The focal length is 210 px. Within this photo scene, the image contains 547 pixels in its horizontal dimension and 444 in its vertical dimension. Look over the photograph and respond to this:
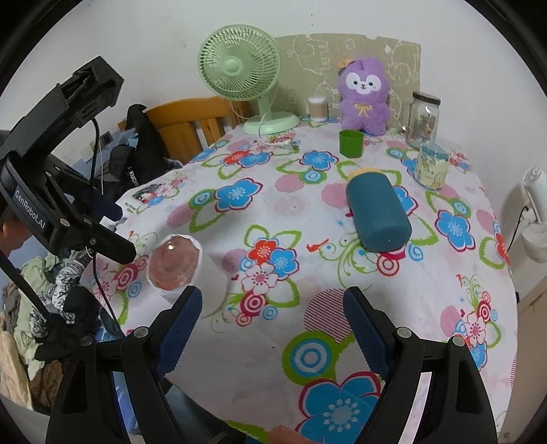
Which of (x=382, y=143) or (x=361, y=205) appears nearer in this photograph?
(x=361, y=205)

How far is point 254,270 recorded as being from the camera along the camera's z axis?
0.25 metres

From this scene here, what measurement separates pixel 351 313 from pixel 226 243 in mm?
215

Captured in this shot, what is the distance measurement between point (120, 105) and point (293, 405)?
58.91 inches

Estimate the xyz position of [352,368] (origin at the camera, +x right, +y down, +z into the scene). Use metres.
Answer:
(0.074, 0.124, 0.155)

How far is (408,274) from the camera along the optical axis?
206 mm

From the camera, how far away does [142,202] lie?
0.55 meters

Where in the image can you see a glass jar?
(423, 119)

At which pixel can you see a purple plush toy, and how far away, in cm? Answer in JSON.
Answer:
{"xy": [364, 96], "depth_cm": 40.4}

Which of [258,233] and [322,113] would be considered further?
[322,113]

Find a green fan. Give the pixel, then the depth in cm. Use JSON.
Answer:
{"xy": [239, 68], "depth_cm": 37.2}

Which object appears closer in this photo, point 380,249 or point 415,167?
point 380,249

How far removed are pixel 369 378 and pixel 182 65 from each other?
1.03 metres

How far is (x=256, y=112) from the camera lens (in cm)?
66.9

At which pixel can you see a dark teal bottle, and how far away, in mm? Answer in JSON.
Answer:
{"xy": [376, 211], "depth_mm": 216}

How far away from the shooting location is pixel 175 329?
0.08 meters

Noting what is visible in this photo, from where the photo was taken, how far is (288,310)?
0.682ft

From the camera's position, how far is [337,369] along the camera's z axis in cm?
15.7

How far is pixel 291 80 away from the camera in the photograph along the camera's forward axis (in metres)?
0.53

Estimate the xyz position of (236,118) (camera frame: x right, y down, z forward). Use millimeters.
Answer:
(-130, -413, 673)

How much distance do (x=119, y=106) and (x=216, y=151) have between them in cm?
102.9

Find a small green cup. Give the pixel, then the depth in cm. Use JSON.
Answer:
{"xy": [350, 143], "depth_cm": 37.1}
